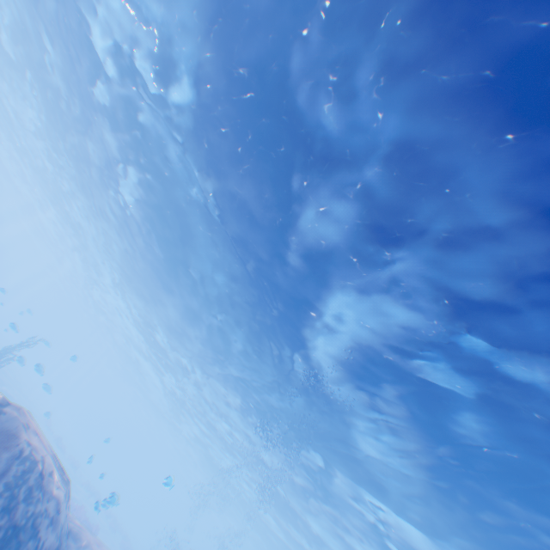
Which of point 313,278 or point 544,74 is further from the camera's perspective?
point 313,278

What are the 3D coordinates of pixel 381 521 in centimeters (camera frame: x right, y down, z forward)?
(647, 1488, 1662)

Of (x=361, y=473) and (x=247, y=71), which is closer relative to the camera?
(x=247, y=71)

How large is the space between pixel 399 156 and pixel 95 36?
57.5 feet

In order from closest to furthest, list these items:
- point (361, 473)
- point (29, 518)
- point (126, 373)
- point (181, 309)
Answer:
1. point (29, 518)
2. point (361, 473)
3. point (181, 309)
4. point (126, 373)

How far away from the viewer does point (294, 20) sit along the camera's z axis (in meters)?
7.99

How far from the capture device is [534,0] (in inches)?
203

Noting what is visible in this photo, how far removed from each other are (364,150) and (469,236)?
3.81m

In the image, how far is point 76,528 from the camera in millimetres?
8320

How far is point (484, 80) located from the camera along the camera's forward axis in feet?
19.7

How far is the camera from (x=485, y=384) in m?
8.89

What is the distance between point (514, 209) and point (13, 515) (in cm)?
1169

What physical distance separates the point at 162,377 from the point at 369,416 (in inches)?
1313

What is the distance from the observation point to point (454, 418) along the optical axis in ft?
33.5

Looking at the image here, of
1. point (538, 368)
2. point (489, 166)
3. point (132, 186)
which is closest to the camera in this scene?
point (489, 166)

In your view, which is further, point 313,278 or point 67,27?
point 67,27

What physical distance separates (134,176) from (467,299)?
19.8 m

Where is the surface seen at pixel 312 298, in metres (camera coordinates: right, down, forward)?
(1.69, 1.07, 12.40)

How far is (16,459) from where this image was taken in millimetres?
4977

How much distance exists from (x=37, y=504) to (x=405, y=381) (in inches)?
442

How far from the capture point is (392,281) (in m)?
9.48

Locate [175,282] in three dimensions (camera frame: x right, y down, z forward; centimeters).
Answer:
(-779, 57, 2158)

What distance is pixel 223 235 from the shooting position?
14.8m
